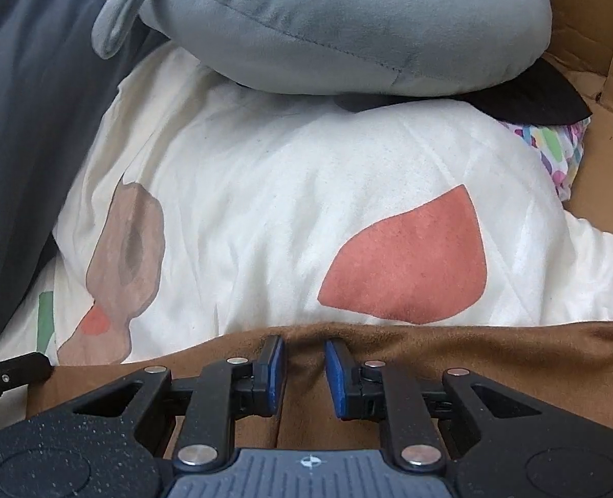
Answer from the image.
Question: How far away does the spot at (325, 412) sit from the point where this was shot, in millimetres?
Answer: 144

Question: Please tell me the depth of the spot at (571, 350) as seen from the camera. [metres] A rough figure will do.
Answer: 0.14

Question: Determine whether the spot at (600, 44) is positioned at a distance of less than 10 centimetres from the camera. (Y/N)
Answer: N

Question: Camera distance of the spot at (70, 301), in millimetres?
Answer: 247

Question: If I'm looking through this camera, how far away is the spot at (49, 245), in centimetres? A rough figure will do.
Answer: 27

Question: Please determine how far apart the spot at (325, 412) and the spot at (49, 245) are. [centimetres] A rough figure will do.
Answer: 26

